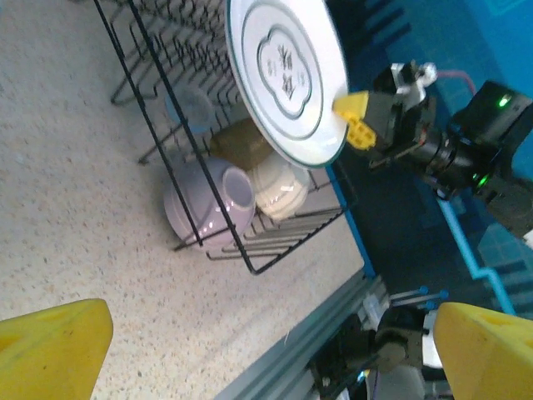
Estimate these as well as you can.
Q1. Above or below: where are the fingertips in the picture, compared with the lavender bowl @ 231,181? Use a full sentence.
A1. The fingertips appear below the lavender bowl @ 231,181 in the picture.

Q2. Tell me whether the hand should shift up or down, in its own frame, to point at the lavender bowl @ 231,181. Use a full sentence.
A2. To aim directly at the lavender bowl @ 231,181, the end effector must shift, in its own frame, down.

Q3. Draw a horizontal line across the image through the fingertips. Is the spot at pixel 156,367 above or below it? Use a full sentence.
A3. In the image, the spot at pixel 156,367 is below the fingertips.

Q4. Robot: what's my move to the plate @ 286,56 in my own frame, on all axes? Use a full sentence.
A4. For the tool tip to get to the plate @ 286,56, move it 13 mm to the right, 54 mm up and 279 mm forward.

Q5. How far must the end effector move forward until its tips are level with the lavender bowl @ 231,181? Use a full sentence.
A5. In the pointing direction, the distance still to close between the jaws and the lavender bowl is 264 mm.

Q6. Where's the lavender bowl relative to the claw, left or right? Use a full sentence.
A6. With respect to the fingers, the lavender bowl is located on the left.

